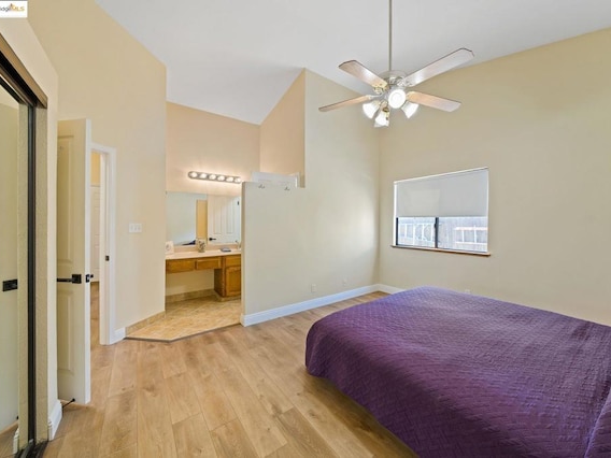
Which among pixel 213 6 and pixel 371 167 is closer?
pixel 213 6

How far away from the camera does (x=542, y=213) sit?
2.84 meters

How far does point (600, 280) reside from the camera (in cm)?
251

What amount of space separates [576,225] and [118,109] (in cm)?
517

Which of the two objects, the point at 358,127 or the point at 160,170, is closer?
the point at 160,170

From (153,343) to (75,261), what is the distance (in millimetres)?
1415

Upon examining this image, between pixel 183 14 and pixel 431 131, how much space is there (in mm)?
3486

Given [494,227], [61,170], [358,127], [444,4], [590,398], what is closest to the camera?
[590,398]

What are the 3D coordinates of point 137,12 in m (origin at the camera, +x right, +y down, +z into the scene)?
(-1.68, -2.18, 2.64)

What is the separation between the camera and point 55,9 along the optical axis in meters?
2.25

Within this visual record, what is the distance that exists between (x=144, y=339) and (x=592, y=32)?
5824 millimetres

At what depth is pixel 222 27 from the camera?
2810 mm

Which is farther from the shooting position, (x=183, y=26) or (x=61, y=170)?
(x=183, y=26)

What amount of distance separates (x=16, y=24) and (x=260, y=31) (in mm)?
2305

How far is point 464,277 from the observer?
352 cm

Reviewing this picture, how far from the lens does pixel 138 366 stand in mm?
2390

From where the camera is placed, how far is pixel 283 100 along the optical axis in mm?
4298

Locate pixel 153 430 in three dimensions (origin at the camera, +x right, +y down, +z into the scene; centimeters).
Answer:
(-95, 127, 165)

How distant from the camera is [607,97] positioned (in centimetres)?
243

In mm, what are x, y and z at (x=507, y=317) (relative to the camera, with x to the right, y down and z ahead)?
(1628, 711, 1942)

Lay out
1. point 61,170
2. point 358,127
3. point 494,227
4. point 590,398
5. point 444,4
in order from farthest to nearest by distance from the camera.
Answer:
1. point 358,127
2. point 494,227
3. point 444,4
4. point 61,170
5. point 590,398

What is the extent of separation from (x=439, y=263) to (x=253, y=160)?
3882 mm

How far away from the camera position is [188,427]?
5.47 ft
